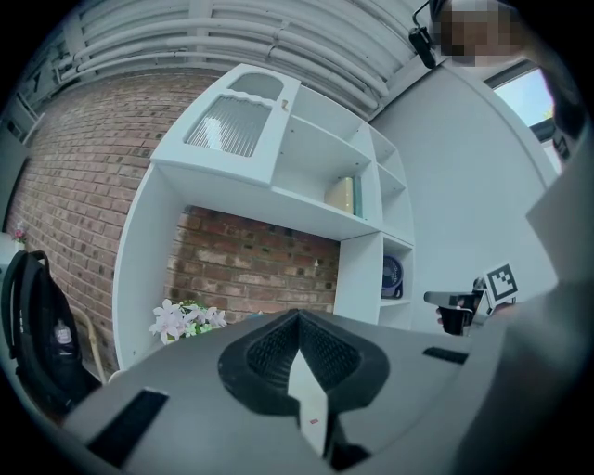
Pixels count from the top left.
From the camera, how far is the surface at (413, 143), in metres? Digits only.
0.782

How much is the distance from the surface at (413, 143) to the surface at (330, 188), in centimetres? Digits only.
90.1

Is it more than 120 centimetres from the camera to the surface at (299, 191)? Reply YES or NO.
NO.

